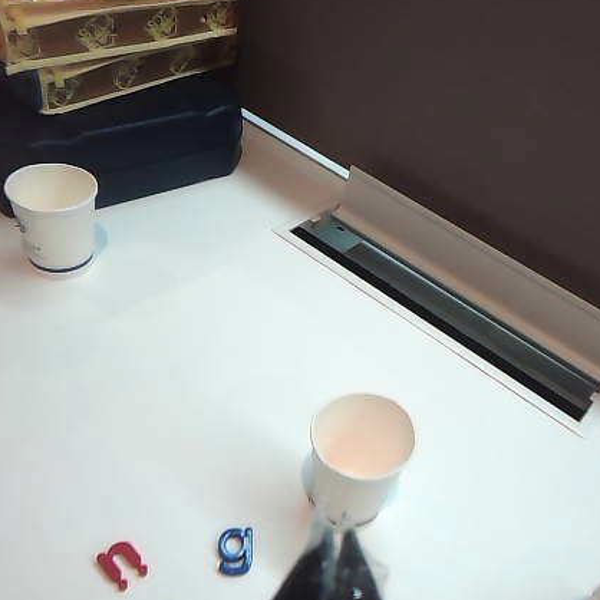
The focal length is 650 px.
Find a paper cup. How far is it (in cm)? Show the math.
Pixel: (50, 195)
Edge pixels: (50, 164), (50, 273)
Size in pixels = 273 - 164 = 109 px
Real size: about 9.8 cm
Depth = focal length * real size / size in pixels = 650 * 9.8 / 109 = 58.4 cm
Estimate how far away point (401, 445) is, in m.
0.459
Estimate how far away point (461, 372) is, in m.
0.627
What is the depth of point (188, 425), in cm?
51.6
